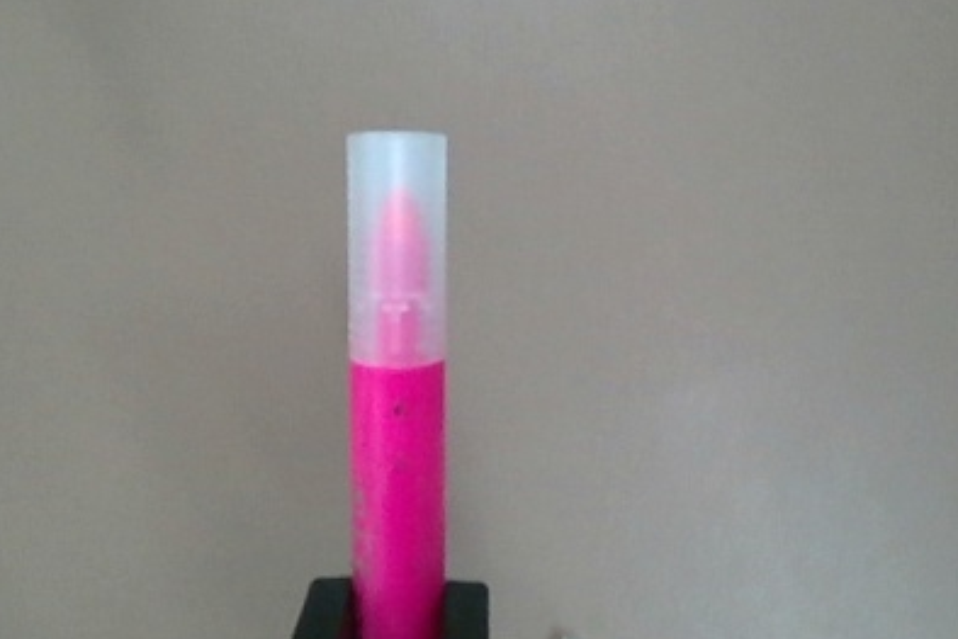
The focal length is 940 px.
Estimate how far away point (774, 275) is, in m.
0.408
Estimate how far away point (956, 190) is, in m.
0.402
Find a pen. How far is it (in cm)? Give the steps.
Pixel: (397, 168)
Endpoints: (353, 505), (443, 505)
Apparent size = 443 - 353 = 90 px
Real size ≈ 1.4 cm
Distance from the camera = focal length × real size / apparent size = 940 × 1.4 / 90 = 14.6 cm
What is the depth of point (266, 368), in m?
0.410
